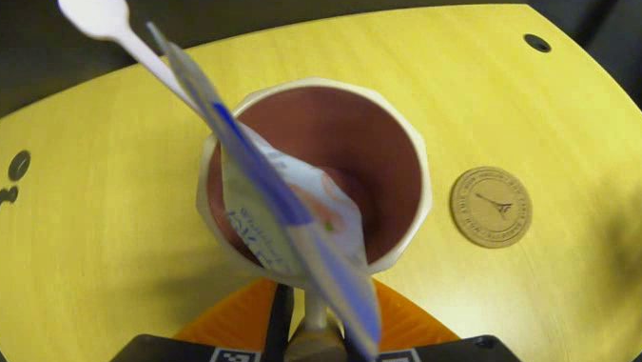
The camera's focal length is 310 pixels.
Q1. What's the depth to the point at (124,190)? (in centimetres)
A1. That's 26 cm.

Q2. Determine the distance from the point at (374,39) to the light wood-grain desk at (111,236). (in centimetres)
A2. That's roughly 41 cm.

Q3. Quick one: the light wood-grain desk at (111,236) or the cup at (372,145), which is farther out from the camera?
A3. The light wood-grain desk, by depth.

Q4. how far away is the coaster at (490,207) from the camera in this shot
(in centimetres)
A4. Looks like 26 cm.

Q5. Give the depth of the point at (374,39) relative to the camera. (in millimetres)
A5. It's about 363 mm away.

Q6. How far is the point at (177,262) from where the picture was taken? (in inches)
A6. I'd say 9 in.

